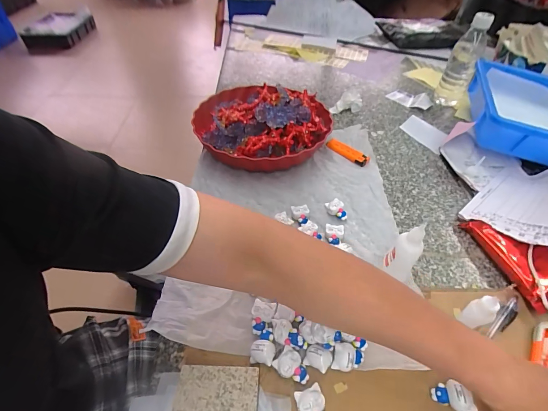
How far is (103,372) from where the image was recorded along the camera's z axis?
0.399 metres

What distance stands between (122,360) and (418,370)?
39.4cm

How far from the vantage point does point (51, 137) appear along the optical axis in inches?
7.89

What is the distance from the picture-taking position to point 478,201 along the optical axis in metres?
0.470

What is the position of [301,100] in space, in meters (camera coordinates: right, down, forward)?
(0.051, -0.197, 0.571)

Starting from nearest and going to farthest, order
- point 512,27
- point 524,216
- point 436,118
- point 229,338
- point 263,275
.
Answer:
point 263,275, point 229,338, point 524,216, point 436,118, point 512,27

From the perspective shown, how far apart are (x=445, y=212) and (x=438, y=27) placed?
789 mm

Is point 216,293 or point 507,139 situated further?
point 507,139

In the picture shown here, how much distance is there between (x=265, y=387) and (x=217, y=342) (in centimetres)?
6.3

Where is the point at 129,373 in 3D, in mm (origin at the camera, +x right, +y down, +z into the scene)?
(-205, 238, 433)

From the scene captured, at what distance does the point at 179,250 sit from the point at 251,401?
16.0 centimetres

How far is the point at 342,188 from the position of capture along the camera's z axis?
1.632 ft

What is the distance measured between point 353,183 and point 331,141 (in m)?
0.111

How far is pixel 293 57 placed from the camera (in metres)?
0.847

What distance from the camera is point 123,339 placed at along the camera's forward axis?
46.8cm

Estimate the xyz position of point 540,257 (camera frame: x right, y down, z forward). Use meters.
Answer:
(0.328, 0.064, 0.376)

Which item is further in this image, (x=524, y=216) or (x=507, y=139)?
(x=507, y=139)

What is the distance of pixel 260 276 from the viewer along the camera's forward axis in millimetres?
252

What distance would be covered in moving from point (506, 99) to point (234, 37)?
0.802 metres

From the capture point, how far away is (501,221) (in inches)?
16.89

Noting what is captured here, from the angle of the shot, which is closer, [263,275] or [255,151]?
[263,275]

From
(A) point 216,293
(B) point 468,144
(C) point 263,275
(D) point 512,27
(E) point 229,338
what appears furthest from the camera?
(D) point 512,27

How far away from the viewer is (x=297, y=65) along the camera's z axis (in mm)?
815
